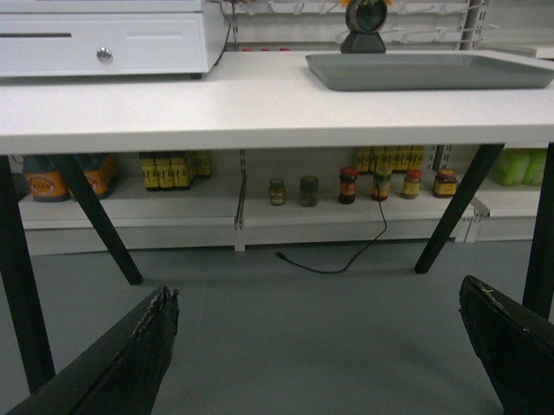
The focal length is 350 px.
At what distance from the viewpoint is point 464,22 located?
1.411 m

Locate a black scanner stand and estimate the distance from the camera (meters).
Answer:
(364, 26), 0.819 meters

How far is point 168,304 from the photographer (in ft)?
0.312

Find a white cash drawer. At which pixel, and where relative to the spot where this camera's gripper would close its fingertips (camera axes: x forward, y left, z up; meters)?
(104, 39), offset (0.426, 0.277, 0.286)

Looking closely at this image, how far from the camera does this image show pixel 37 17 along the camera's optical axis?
50.8 cm

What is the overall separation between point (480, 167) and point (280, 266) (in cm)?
76.0

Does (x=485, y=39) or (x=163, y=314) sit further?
(x=485, y=39)

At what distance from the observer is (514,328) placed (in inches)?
3.11

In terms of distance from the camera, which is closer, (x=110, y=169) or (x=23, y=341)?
(x=23, y=341)

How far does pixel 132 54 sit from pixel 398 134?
42.6cm

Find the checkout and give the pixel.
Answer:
(216, 104)

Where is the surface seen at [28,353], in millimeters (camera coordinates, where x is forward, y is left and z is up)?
(674, 491, -274)

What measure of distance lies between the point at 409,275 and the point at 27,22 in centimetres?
126.8

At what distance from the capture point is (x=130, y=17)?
51.6 centimetres

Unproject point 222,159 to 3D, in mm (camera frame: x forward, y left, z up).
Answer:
(1648, 284, 254)

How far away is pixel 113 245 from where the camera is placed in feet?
3.540

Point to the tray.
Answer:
(433, 71)

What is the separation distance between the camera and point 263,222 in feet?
4.427

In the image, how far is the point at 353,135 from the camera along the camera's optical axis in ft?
1.197

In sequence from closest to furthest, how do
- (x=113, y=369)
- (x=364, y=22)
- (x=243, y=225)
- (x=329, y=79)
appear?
(x=113, y=369) < (x=329, y=79) < (x=364, y=22) < (x=243, y=225)

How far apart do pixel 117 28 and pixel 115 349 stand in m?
0.582
